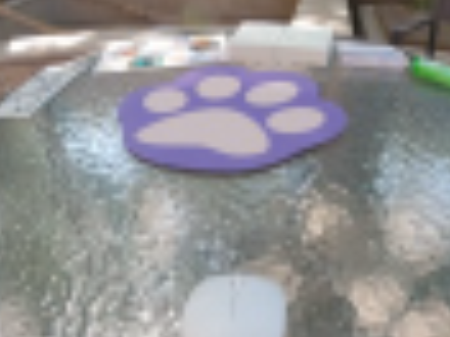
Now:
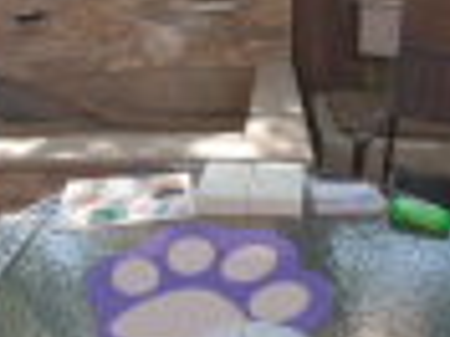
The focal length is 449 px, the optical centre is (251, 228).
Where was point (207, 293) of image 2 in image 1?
[230, 112]
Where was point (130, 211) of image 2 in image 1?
[166, 59]
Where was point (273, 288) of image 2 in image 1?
[292, 111]
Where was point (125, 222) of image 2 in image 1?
[160, 66]
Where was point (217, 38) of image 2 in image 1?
out of view
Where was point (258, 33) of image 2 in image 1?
out of view
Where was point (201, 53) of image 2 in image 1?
out of view
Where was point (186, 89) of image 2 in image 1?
out of view
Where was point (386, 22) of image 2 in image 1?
out of view
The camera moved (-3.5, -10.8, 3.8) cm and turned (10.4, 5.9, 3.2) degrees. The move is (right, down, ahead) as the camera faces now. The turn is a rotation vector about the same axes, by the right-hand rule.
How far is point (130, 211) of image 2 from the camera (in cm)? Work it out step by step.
Same point in image 1: (166, 59)
Lens distortion: too large to triangulate
Estimated depth ≈ 63.9 cm
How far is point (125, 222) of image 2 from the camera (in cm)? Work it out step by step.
Same point in image 1: (160, 66)
Lens distortion: too large to triangulate
Estimated depth ≈ 61.7 cm
